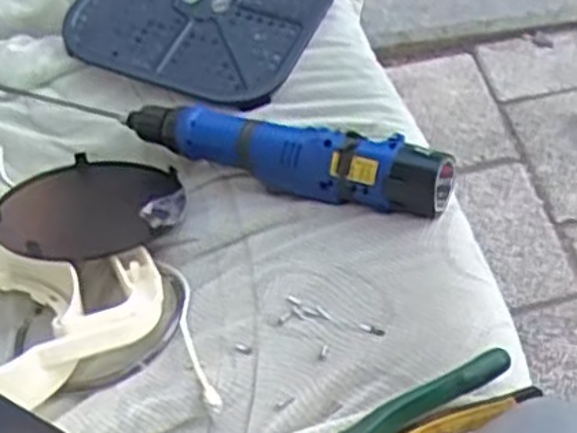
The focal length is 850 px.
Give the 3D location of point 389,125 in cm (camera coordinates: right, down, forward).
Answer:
(8.0, -7.2, 67.9)

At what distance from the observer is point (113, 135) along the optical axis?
0.713 meters

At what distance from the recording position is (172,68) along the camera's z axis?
755 millimetres

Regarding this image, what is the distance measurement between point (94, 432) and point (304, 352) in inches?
5.55

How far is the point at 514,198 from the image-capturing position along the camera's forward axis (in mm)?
1091

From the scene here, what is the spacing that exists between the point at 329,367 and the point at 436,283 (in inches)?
3.78

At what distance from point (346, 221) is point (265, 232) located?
0.064m

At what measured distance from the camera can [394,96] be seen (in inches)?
27.61

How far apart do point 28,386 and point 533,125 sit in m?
0.807

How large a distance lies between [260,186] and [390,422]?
0.231 metres

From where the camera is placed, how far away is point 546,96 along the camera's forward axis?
1184mm

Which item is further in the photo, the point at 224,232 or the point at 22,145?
the point at 22,145

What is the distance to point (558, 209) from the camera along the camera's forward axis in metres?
1.083

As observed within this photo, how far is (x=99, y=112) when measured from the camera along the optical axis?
0.723m

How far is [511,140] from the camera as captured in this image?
1.149m

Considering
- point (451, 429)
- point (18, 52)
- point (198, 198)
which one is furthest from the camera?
point (18, 52)

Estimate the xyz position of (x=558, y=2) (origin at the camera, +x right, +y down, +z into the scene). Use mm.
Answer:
(387, -308, 1213)

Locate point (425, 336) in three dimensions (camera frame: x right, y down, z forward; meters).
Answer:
(0.090, 0.079, 0.558)

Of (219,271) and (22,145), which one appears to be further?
(22,145)

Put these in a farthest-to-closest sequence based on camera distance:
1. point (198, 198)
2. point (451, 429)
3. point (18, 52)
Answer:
point (18, 52), point (198, 198), point (451, 429)

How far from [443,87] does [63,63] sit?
1.997 feet

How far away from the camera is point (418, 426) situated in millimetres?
506

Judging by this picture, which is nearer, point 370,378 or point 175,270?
point 370,378
